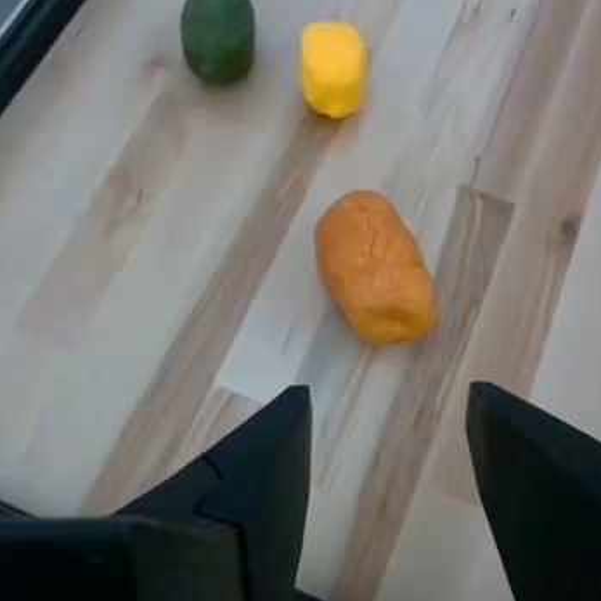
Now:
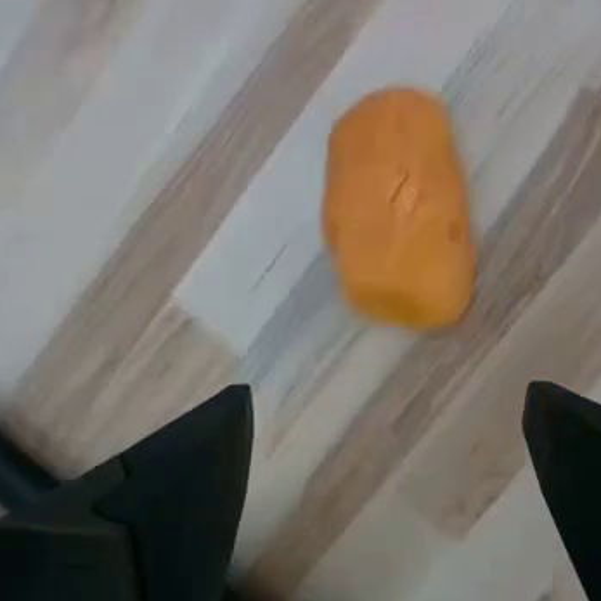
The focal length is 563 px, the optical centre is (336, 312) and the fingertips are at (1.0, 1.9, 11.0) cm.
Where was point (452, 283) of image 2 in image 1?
[424, 295]
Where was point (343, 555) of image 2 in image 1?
[407, 554]
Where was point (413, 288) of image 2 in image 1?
[401, 301]
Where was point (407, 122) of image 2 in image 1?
[366, 204]
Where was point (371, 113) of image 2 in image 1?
[341, 206]
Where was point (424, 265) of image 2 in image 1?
[403, 283]
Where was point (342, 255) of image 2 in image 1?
[345, 294]
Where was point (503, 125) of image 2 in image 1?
[420, 214]
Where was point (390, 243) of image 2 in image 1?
[377, 275]
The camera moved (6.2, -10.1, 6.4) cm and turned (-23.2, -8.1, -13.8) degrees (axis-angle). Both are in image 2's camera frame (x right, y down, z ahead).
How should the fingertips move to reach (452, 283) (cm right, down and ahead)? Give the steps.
Same point in image 1: (424, 295)
Lens distortion: small
With the camera's turn undone = (424, 295) rotated by (23.2, 8.1, 13.8) degrees = (553, 84)
Shift in y = 84 − 283 = -199 px
Pixels from centre = 84 − 312 = -228 px
Depth = (focal length × move down − pixels from centre × move ahead) / shift = (563 × (-10.1) − (-228) × 6.4) / (-199) = (-5686.3 − (-1459.2)) / (-199) = -4227.1 / (-199) = 21.2 cm
Right of the camera = (x − centre x) × depth / focal length = (452 − 336) × 21.2 / 563 = 4.4 cm
Down from the camera = (y − centre y) × depth / focal length = (283 − 312) × 21.2 / 563 = -1.1 cm
From the fingertips = (right, down, depth) − fingertips = (4.4, -1.1, 21.2) − (1.0, 1.9, 11.0) = (3.4, -3.0, 10.2) cm
Between the fingers? no
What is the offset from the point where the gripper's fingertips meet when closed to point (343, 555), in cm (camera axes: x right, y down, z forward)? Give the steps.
Same point in image 1: (407, 554)
Lens distortion: small
With the camera's turn undone = (407, 554) rotated by (23.2, 8.1, 13.8) degrees = (450, 335)
Shift in y = 335 − 555 = -220 px
Pixels from centre = 335 − 312 = 23 px
Depth = (focal length × move down − pixels from centre × move ahead) / shift = (563 × (-10.1) − 23 × 6.4) / (-220) = (-5686.3 − 147.2) / (-220) = -5833.5 / (-220) = 26.5 cm
Right of the camera = (x − centre x) × depth / focal length = (343 − 336) × 26.5 / 563 = 0.3 cm
Down from the camera = (y − centre y) × depth / focal length = (555 − 312) × 26.5 / 563 = 11.4 cm
From the fingertips = (right, down, depth) − fingertips = (0.3, 11.4, 26.5) − (1.0, 1.9, 11.0) = (-0.7, 9.5, 15.5) cm
Between the fingers? no
